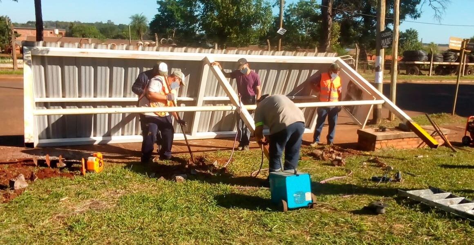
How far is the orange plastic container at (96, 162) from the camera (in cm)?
601.6
